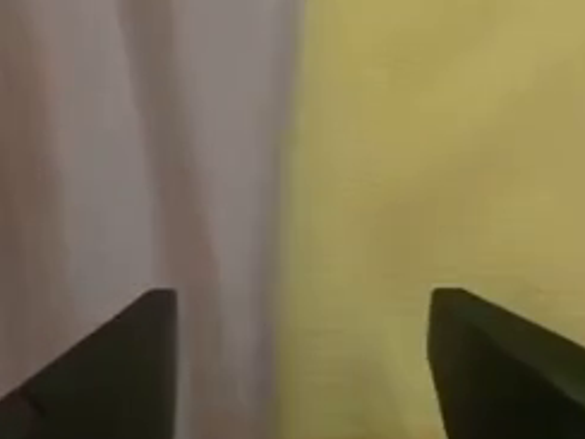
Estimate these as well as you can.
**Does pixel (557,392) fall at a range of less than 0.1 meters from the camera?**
yes

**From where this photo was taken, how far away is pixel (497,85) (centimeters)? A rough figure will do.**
Around 16 centimeters.

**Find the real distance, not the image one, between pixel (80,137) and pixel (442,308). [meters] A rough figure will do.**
Around 0.07 meters.

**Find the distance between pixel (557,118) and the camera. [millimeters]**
Depth: 158 millimeters.

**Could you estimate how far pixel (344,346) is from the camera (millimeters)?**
The depth is 136 millimeters.

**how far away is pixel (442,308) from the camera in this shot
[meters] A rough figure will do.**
About 0.10 meters.

